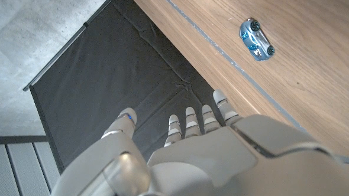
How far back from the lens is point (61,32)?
36.0 in.
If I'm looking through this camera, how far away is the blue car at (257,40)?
8.9 in.
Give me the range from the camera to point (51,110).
31.2 in.
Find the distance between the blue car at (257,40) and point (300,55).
2.4 in.
